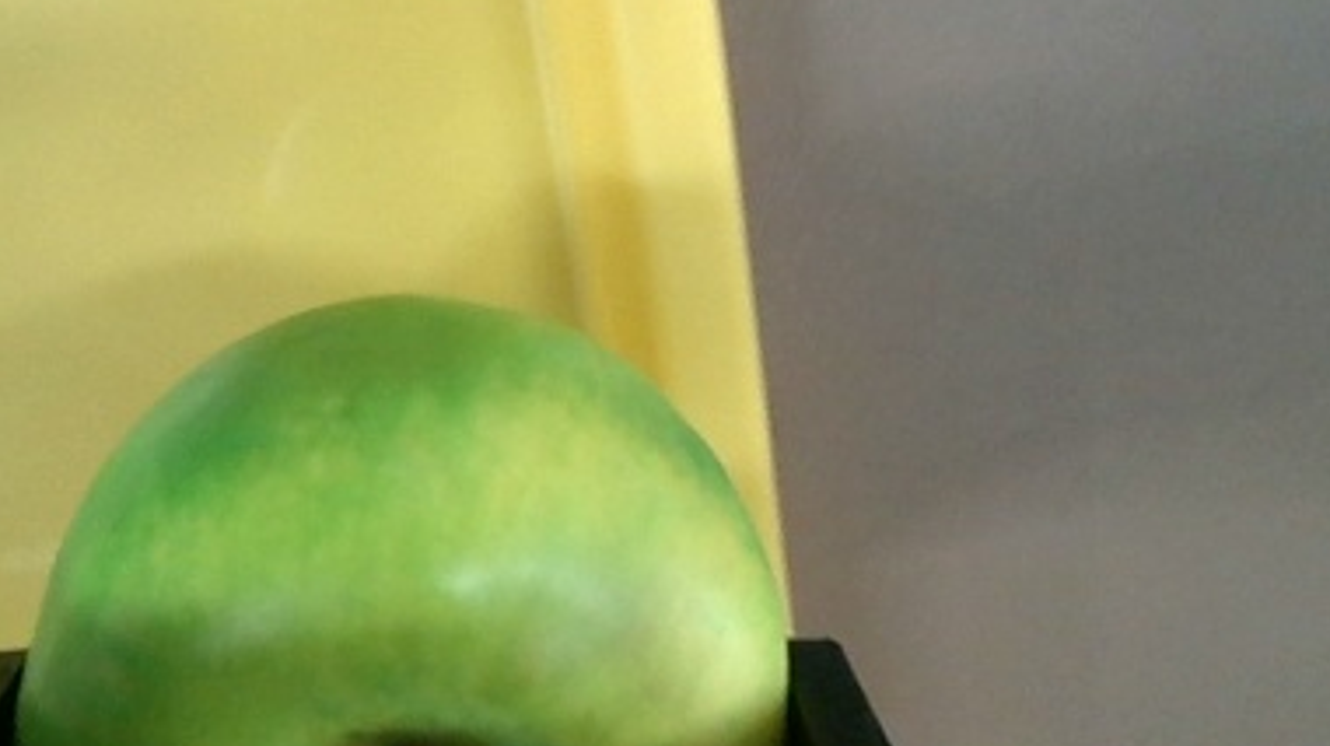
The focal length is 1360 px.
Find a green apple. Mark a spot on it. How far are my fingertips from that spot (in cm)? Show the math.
Where the fingertips would meet: pixel (409, 681), depth ≈ 16.4 cm
Green apple: pixel (400, 723), depth ≈ 12.0 cm
Forward = object depth − fingertip depth = 12.0 − 16.4 = -4.4 cm
Right of the fingertips ≈ 0.2 cm
Down from the fingertips ≈ -1.2 cm
Straight-line distance = √(forward² + right² + down²) = √((-4.4)² + 0.2² + (-1.2)²) = 4.6 cm
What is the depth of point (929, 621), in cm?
23.8
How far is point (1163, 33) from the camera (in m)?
0.20
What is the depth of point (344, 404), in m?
0.13
